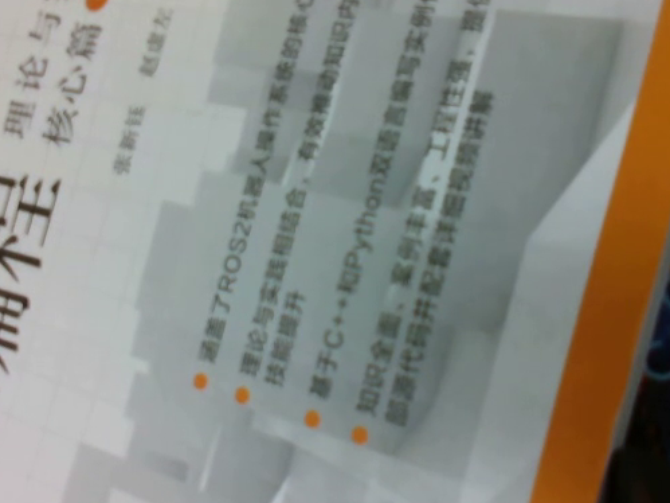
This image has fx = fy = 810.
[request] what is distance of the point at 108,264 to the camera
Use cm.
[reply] approx. 15.0 cm
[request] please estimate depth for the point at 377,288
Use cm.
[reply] approx. 12.9 cm
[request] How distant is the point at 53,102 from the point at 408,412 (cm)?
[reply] approx. 9.3 cm
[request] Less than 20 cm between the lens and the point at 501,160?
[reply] yes
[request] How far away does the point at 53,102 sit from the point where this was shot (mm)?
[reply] approx. 162 mm
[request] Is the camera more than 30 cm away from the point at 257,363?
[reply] no
